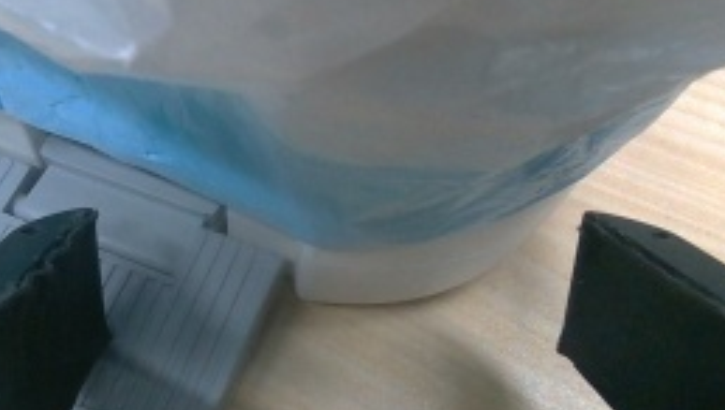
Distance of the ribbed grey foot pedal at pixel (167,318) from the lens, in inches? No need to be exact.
~3 in
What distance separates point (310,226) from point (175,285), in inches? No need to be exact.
~1 in
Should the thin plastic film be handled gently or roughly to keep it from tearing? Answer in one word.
Gently
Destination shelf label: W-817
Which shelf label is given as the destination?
Shelf label W-817
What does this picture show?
It shows a close view of a pale, plastic-draped container with a grey ribbed part at its base, between two dark gripper fingers.
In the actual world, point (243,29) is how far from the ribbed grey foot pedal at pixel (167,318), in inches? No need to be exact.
~2 in
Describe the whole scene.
A pale container with a rounded base, draped in thin see-through plastic with a blue band showing, stands on a light wood-grain surface. A grey ribbed plastic part sits at its base on the left. Two dark gripper fingers reach in from the left and right edges.
